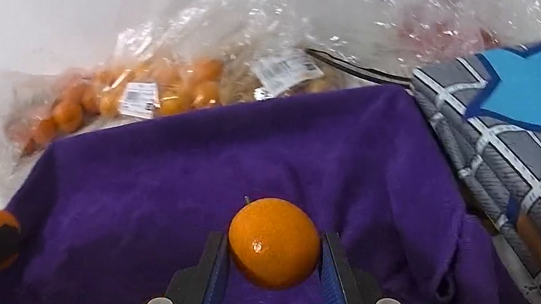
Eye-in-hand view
I'm curious, is the small orange seen at (272, 237) wider than 2 centimeters? Yep.
is the purple towel seen at (115, 209) left or right of the small orange seen at (272, 237) in this picture? Left.
Measured from the camera, is the small orange seen at (272, 237) farther or closer than the purple towel seen at (115, 209)? Closer.
